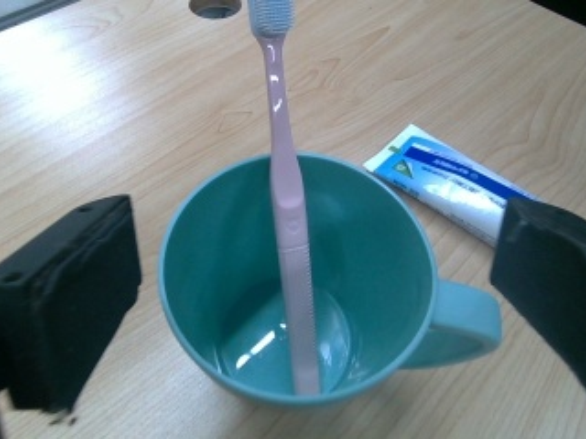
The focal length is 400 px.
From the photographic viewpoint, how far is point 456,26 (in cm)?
37.5

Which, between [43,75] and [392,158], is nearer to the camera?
[392,158]

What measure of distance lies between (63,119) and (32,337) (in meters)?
0.27

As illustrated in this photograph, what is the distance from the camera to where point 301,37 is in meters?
0.35

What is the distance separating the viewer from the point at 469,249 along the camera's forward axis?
0.811 feet

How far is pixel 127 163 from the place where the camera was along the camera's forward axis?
267 mm

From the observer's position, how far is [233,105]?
0.30 m

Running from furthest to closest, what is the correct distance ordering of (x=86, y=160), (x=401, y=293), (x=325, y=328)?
(x=86, y=160) → (x=325, y=328) → (x=401, y=293)

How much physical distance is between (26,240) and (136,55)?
0.580 feet

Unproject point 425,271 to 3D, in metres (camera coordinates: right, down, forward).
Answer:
(0.044, 0.017, 0.131)

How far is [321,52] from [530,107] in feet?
0.58

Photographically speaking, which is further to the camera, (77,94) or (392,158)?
(77,94)

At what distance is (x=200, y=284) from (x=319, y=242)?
5.8cm

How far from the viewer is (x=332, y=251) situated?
188 millimetres

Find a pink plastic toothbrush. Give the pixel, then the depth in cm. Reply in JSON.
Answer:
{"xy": [288, 192], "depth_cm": 14.4}

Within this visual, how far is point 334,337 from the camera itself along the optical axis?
0.21m

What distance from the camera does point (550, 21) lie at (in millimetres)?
390

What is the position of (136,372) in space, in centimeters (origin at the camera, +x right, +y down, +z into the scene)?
(-7.9, 7.7, 19.8)

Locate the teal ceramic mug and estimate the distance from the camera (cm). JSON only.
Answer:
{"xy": [224, 275], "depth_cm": 18.6}
